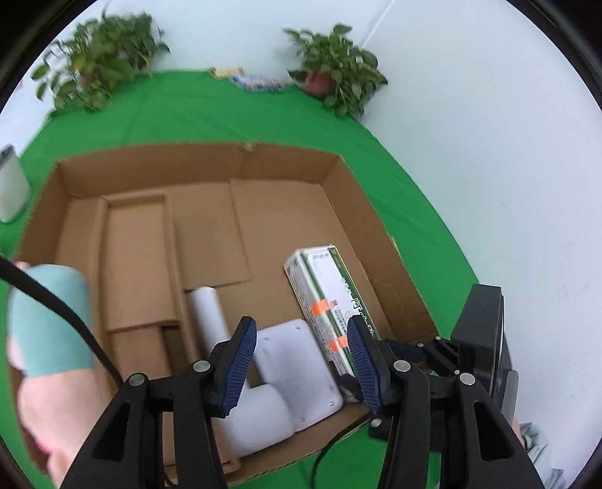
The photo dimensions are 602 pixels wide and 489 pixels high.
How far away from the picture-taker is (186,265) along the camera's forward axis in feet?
0.876

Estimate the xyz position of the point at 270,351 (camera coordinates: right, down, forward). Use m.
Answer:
(-0.030, 0.095, 0.223)

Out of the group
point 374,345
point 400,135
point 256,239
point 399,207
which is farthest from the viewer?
point 400,135

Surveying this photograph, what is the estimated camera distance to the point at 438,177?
2.229ft

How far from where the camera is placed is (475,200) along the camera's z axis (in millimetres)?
569

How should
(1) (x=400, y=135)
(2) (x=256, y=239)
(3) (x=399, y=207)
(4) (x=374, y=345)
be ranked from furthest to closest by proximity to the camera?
1. (1) (x=400, y=135)
2. (3) (x=399, y=207)
3. (2) (x=256, y=239)
4. (4) (x=374, y=345)

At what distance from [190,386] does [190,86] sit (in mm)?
988

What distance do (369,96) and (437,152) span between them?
0.476 meters

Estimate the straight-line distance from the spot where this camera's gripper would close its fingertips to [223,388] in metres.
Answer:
0.068

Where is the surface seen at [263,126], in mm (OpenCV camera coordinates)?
(-106, -384, 584)

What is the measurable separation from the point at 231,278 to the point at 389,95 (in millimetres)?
1024

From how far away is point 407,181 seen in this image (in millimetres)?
754

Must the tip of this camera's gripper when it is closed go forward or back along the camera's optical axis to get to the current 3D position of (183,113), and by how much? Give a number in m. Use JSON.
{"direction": "forward", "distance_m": 0.367}

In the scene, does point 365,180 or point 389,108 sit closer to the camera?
point 365,180

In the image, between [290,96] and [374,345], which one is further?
[290,96]

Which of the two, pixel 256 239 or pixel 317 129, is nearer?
pixel 256 239

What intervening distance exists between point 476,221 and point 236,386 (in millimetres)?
792

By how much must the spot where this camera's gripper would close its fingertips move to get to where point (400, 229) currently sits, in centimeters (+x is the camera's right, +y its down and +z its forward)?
(25.5, -11.0, 41.2)

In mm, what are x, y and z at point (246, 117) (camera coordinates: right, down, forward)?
(-161, -429, 589)

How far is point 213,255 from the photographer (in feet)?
0.955

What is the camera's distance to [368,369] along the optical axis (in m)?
0.078

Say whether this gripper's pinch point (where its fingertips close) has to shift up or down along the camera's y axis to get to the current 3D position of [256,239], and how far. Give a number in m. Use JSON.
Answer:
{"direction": "up", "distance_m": 0.064}

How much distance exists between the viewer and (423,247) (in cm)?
54.8

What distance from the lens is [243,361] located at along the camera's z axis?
0.090 meters

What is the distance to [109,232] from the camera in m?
0.213

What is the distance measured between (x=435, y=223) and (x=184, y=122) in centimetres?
81.1

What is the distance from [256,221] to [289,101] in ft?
2.462
